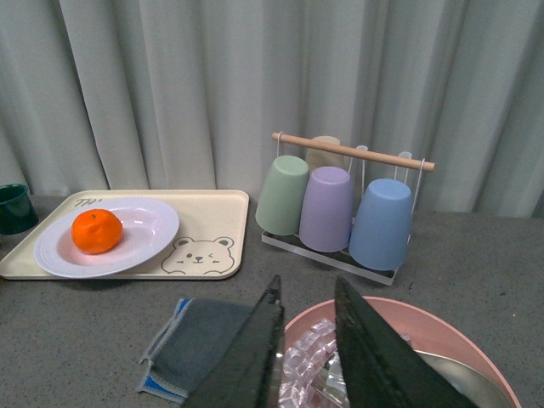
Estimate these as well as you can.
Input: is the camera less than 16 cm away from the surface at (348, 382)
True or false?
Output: true
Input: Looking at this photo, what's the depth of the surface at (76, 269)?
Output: 48.4 cm
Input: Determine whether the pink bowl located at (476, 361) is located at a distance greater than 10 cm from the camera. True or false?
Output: true
